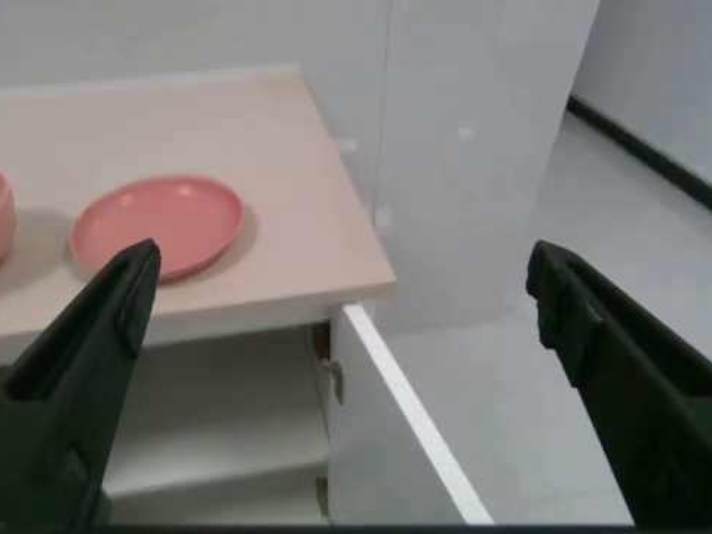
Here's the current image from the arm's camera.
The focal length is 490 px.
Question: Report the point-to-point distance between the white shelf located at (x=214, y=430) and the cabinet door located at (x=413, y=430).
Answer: 0.442 m

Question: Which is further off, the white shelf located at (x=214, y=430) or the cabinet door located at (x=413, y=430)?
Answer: The white shelf

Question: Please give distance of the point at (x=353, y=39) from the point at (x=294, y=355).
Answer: 0.564 m

